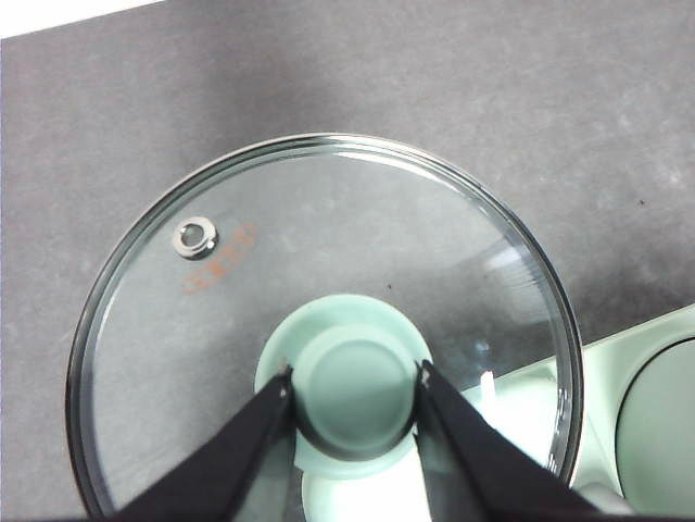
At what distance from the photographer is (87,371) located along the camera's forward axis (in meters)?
0.14

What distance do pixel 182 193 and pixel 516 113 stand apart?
1.132 ft

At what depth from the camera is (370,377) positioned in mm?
109

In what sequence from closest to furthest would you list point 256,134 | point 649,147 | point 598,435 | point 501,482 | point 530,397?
1. point 501,482
2. point 530,397
3. point 598,435
4. point 256,134
5. point 649,147

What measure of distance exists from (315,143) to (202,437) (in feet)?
0.67

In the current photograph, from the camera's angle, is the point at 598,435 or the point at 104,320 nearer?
the point at 104,320

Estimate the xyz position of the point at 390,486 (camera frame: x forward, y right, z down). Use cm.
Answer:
(16.1, 1.1, 7.3)

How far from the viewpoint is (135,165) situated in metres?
0.38

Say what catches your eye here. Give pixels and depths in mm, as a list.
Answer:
- lid (217, 327): 156 mm

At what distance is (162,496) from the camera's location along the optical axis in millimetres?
71

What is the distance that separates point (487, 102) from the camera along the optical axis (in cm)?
41.8

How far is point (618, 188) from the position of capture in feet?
1.34

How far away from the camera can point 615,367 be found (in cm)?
31.7

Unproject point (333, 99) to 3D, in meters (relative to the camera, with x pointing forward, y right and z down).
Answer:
(0.407, -0.018, -0.133)

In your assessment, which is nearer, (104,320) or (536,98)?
(104,320)

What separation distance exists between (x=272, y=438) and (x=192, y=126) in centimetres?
35.2

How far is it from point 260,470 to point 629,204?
1.352ft

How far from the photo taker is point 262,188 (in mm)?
152
